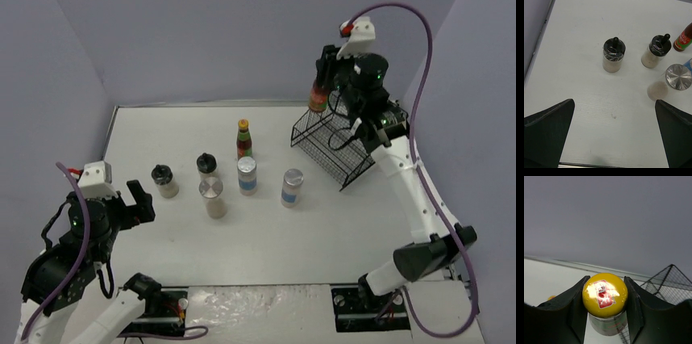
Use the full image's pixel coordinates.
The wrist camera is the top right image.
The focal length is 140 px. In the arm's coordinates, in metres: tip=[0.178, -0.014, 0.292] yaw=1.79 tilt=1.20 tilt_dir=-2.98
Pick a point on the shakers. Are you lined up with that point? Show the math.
Shakers: at (613, 54)
Where the gripper would land, going straight down: (605, 119)
Error right in the image ≈ 0.013 m
Error up in the image ≈ 0.162 m
Image right, in the arm's axes = (cos(yaw), sin(yaw)) = (cos(1.79), sin(1.79)) = (-0.217, 0.976)
Image up, in the arm's axes = (-sin(yaw), cos(yaw)) = (-0.976, -0.217)
Move = error right × image right + error up × image up = 0.013 × (-0.217, 0.976) + 0.162 × (-0.976, -0.217) = (-0.161, -0.022) m
Target = tip + move = (0.178, -0.014) + (-0.161, -0.022) = (0.017, -0.036) m
Length of the move = √((-0.161)² + (-0.022)²) = 0.162 m
Lined up (within 0.02 m)? 0.162 ≥ 0.02, so no
